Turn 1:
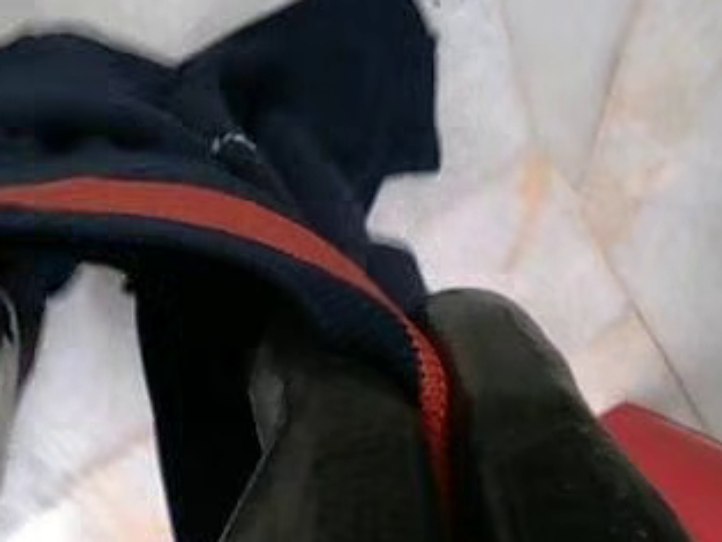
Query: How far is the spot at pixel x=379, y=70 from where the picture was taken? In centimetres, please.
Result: 57.6 cm, roughly.
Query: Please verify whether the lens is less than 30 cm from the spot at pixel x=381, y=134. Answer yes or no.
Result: No.
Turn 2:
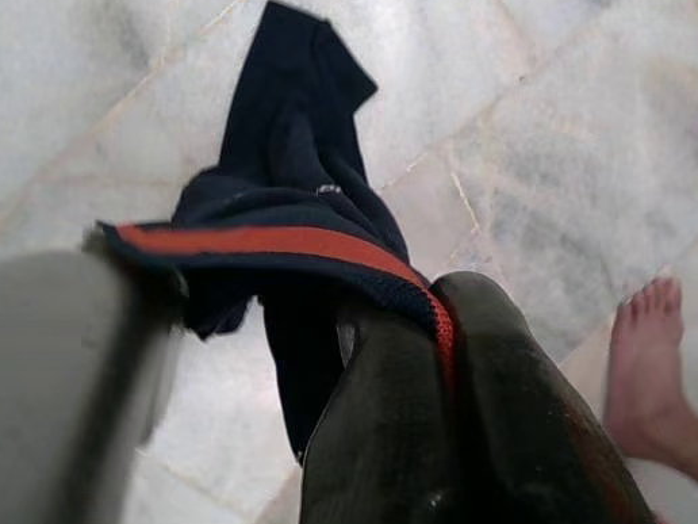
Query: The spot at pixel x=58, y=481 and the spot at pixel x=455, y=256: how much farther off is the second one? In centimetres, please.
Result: By about 56.8 cm.
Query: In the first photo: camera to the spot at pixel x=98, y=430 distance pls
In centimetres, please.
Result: It's roughly 58.9 cm from the lens.
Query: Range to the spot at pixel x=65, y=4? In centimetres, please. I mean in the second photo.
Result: Its depth is about 51.6 cm.
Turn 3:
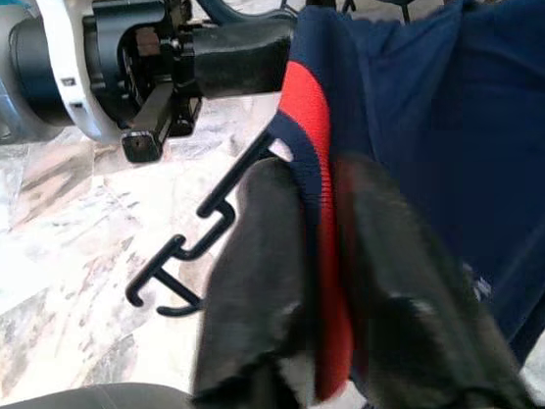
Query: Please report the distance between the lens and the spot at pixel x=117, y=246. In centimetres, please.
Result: That's 108.9 cm.
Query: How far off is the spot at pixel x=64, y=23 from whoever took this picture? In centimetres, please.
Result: Depth: 14.7 cm.
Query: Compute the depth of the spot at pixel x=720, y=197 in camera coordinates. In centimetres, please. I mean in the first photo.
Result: 73.2 cm.
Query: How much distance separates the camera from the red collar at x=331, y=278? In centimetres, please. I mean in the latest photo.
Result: The depth is 7.0 cm.
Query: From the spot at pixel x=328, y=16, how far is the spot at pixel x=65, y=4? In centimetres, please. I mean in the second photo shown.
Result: They're about 25.7 cm apart.
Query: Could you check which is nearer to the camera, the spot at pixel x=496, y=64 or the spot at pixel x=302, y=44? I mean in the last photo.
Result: Going with the spot at pixel x=302, y=44.
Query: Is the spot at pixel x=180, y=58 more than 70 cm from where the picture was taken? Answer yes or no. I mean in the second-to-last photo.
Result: No.
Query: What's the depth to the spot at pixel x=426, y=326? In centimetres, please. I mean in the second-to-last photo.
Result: Its depth is about 7.3 cm.
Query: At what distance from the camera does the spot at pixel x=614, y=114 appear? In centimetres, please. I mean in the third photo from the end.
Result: It's 68.4 cm away.
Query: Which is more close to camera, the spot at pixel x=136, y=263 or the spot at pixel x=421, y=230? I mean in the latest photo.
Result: The spot at pixel x=421, y=230 is closest.
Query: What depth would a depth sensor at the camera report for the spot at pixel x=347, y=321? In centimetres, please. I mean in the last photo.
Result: The camera is 7.1 cm from the spot at pixel x=347, y=321.
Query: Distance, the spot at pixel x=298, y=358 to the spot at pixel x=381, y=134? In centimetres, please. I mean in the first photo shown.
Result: 51.7 cm
